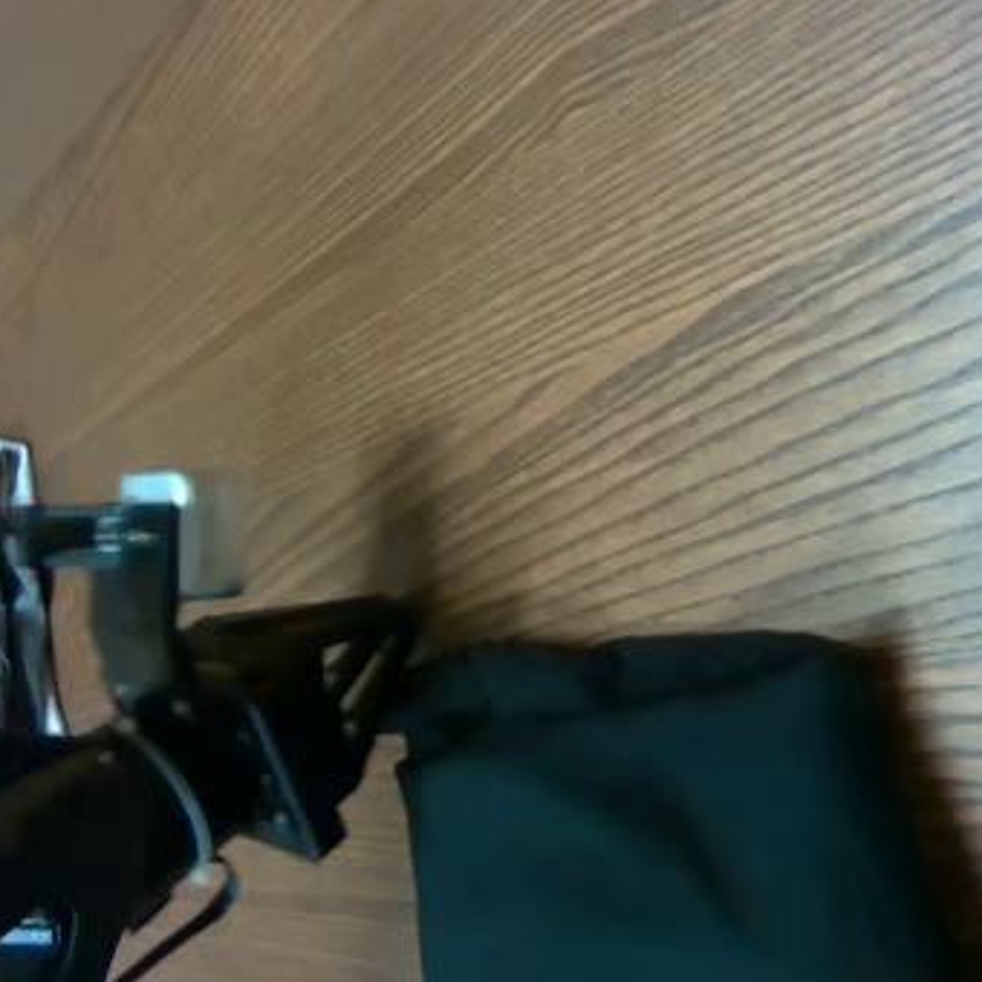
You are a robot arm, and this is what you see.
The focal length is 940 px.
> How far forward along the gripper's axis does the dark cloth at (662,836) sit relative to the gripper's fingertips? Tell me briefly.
Around 129 millimeters forward.
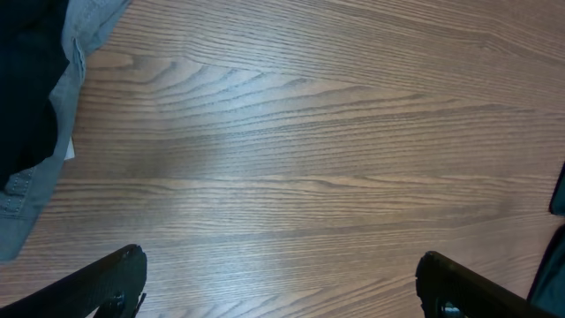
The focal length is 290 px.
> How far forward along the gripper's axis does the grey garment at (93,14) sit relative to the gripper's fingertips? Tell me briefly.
Around 169 millimeters forward.
